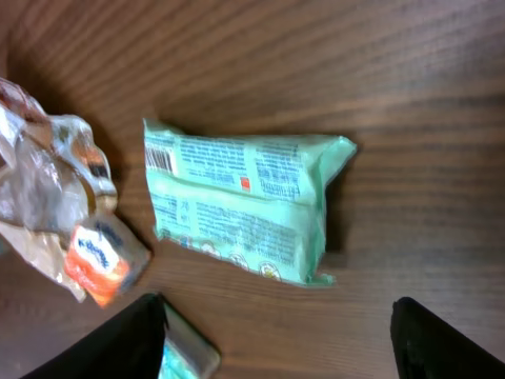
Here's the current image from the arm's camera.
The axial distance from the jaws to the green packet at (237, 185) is 3.1 inches.
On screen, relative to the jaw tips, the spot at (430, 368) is lower.
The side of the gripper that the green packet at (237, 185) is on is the left.
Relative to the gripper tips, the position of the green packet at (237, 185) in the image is higher.
